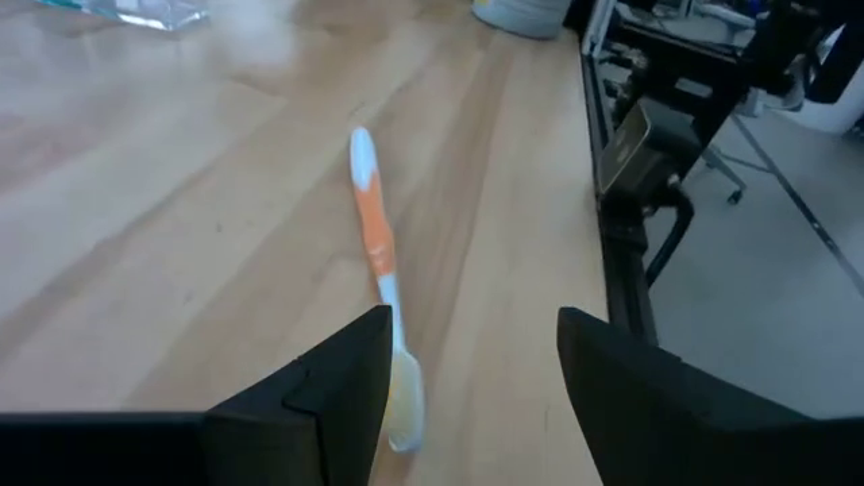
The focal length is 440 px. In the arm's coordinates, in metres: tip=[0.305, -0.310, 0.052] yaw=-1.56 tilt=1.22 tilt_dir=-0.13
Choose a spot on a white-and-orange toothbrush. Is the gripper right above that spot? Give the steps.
White-and-orange toothbrush: at (402, 416)
Where the gripper would land: (428, 396)
Gap right in the image: about -0.007 m
Gap up in the image: about -0.008 m
Image right, in the arm's axes = (cos(yaw), sin(yaw)) = (cos(-1.56), sin(-1.56)) = (0.011, -1.000)
Image up, in the arm's axes = (-sin(yaw), cos(yaw)) = (1.000, 0.011)
Move = gap right * image right + gap up * image up = -0.007 * (0.011, -1.000) + (-0.008) * (1.000, 0.011) = (-0.008, 0.007) m
New position = tip + move = (0.305, -0.310) + (-0.008, 0.007) = (0.297, -0.303) m
Distance to move = sqrt((-0.008)^2 + 0.007^2) = 0.011 m
Lined up (within 0.02 m)? 0.011 < 0.02, so yes
